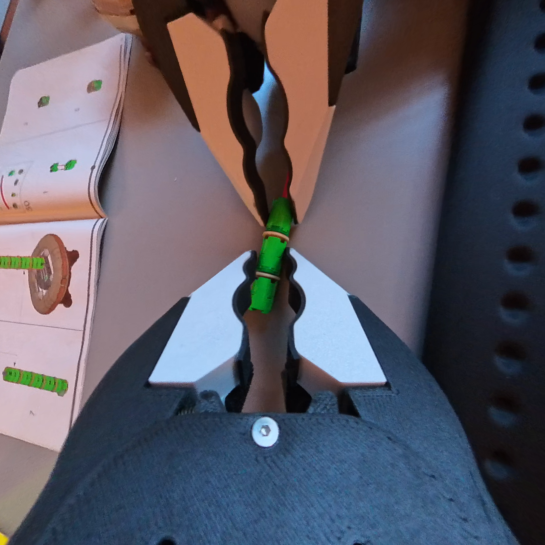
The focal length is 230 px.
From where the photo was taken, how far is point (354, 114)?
0.16 metres

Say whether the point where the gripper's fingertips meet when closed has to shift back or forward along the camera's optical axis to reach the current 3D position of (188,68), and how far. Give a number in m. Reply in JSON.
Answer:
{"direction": "back", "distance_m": 0.047}

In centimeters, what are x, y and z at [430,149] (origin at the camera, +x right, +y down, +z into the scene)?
(9.6, -7.5, 14.0)

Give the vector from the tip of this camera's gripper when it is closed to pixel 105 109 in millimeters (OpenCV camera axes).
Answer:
(-160, -143, 67)

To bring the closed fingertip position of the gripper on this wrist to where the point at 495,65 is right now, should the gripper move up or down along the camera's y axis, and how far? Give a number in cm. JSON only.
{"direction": "up", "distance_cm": 9.3}

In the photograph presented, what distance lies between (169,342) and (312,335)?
4.7cm

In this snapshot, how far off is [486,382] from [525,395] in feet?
0.05

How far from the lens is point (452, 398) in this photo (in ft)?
0.35

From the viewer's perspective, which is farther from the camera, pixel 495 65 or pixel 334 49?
pixel 495 65

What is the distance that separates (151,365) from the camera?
0.07 m

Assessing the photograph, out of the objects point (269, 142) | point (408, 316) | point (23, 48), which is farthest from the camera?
point (23, 48)

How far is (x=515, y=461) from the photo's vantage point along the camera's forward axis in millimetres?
95

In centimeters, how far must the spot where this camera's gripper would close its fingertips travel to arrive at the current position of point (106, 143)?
18.8

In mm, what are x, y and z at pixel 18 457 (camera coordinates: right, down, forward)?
(-217, 159, 196)

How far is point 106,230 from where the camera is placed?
20.4cm

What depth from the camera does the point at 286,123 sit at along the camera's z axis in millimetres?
112

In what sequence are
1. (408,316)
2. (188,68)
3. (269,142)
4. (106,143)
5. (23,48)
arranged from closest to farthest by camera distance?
(188,68) < (408,316) < (269,142) < (106,143) < (23,48)

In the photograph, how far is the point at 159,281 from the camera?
18.1 cm

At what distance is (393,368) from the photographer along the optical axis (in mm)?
67

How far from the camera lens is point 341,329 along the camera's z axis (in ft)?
0.26

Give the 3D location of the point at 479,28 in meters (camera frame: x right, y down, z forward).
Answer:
(0.117, -0.138, 0.129)

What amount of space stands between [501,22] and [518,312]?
15.1 cm

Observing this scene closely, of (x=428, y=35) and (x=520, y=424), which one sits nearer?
(x=520, y=424)

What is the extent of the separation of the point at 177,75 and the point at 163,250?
0.12 metres

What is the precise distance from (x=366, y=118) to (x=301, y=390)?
182 millimetres

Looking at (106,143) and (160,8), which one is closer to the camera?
(160,8)

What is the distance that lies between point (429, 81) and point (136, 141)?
9.10 inches
